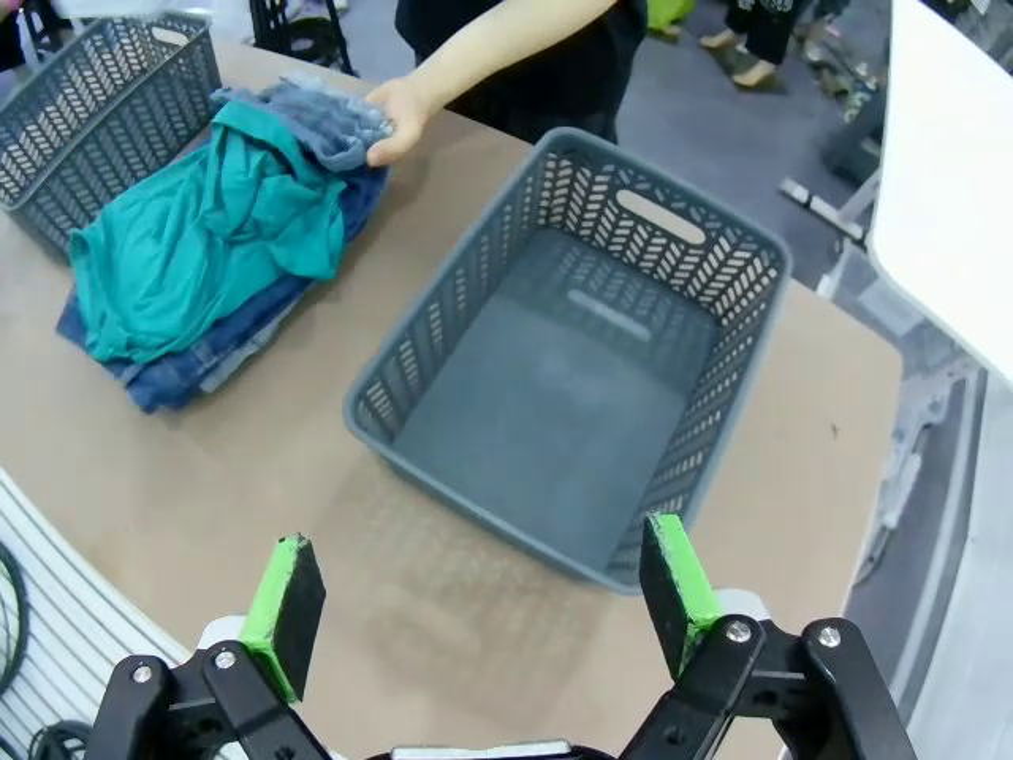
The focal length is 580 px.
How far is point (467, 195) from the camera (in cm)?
56.1
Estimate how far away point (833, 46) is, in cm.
220.6
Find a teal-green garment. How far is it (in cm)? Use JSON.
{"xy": [244, 212], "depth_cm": 41.5}
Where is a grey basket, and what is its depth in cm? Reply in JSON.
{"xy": [557, 391], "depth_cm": 48.9}
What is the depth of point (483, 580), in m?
0.434
